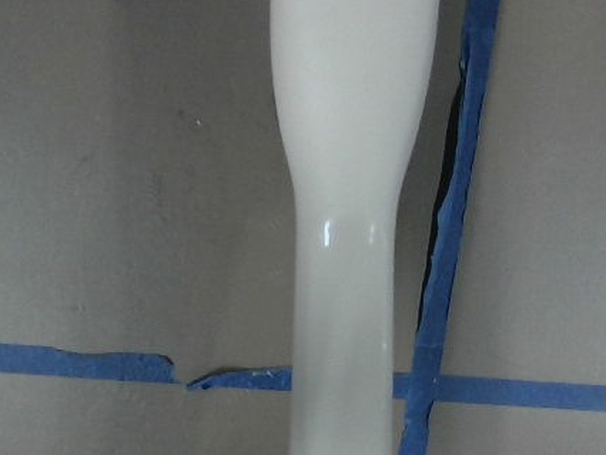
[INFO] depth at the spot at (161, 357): 21.4 centimetres
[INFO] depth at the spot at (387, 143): 14.9 centimetres
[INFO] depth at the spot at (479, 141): 20.4 centimetres
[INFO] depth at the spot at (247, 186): 20.3 centimetres
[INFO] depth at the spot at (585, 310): 21.9 centimetres
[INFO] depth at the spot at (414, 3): 14.7 centimetres
